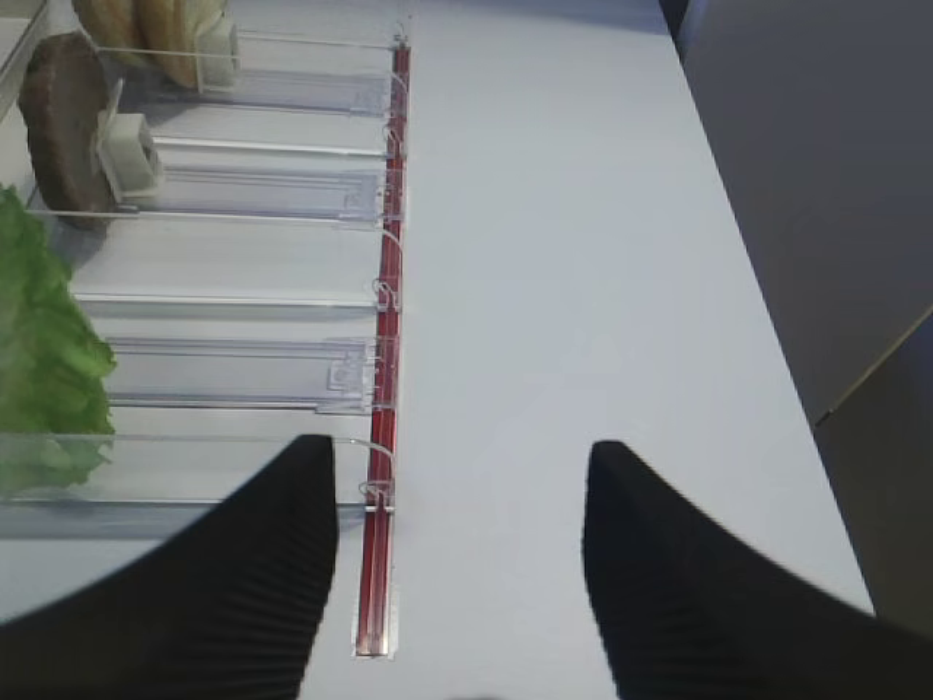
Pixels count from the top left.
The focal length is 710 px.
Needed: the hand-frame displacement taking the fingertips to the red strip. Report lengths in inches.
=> 1.4 in left, then 4.6 in down, then 5.3 in forward.
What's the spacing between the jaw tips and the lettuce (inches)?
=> 7.6 in.
